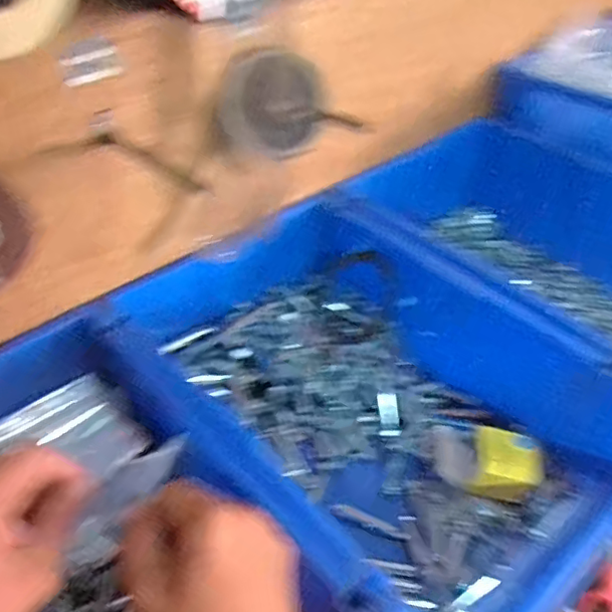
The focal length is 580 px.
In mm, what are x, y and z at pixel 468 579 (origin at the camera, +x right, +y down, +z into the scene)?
(142, 240, 502)

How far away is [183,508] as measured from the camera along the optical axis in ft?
1.073

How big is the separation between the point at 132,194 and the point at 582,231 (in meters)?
0.571

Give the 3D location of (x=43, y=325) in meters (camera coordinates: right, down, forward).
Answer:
(-0.240, 0.018, 0.528)

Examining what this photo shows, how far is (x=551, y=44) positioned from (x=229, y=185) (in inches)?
21.31

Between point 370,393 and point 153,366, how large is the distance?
23.3 cm

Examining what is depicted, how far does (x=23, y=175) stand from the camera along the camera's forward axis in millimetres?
468

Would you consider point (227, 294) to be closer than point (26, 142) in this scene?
No

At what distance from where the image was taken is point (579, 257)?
2.549 feet

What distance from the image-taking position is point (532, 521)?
0.537 metres

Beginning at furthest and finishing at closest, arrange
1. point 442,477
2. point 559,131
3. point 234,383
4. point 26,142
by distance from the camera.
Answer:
point 559,131
point 234,383
point 442,477
point 26,142

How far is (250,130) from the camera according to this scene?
1.773 feet

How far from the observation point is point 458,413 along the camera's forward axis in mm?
606

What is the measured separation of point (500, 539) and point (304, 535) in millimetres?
179

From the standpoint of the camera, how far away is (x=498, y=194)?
31.51 inches

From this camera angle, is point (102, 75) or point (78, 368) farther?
point (78, 368)

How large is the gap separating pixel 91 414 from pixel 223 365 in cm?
14.2

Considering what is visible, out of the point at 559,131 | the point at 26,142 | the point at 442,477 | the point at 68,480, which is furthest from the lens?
the point at 559,131

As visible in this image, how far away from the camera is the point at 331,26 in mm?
590

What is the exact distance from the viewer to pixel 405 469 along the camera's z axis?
580 millimetres

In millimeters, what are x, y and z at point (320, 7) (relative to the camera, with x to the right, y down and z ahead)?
(13, -282, 567)

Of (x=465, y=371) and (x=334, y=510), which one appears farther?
(x=465, y=371)

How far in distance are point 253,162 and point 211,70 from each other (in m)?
0.093
